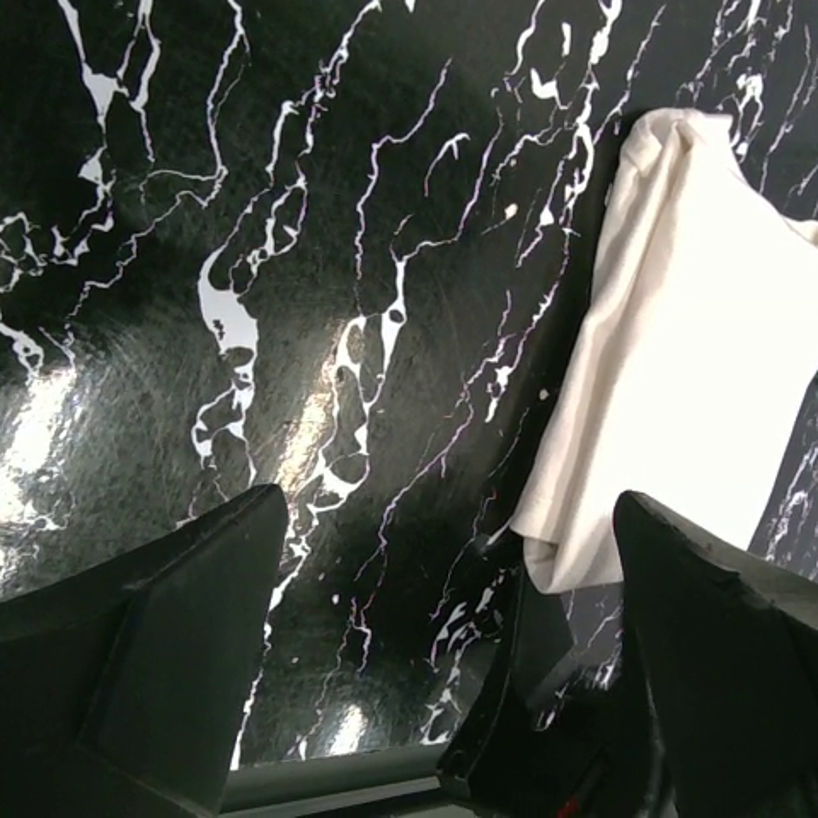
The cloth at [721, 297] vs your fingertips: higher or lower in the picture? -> Higher
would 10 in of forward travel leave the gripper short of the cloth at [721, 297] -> Nope
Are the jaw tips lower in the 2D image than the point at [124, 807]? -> Nope
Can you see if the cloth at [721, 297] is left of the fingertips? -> Nope
